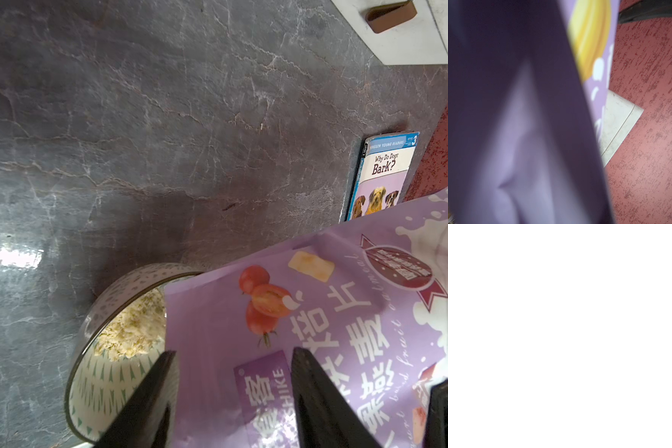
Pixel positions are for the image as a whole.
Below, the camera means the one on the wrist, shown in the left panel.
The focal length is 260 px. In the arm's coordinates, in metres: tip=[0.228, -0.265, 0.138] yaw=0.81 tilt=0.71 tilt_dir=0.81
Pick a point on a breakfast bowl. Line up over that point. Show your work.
Breakfast bowl: pixel (93, 326)
Spot straight below the gripper: (116, 227)
Error right in the picture ≈ -0.034 m
Error up in the picture ≈ -0.020 m
Picture right, in the arm's axes = (cos(yaw), sin(yaw)) = (cos(0.81), sin(0.81)) = (0.689, 0.724)
Picture up, in the arm's axes = (-sin(yaw), cos(yaw)) = (-0.724, 0.689)
Move = error right × picture right + error up × picture up = -0.034 × (0.689, 0.724) + (-0.020) × (-0.724, 0.689) = (-0.009, -0.038) m
Goal = tip + move = (0.228, -0.265) + (-0.009, -0.038) = (0.219, -0.303) m
Distance to move = √((-0.009)² + (-0.038)²) = 0.039 m
Lined up before moving (within 0.02 m)? 0.039 ≥ 0.02, so no
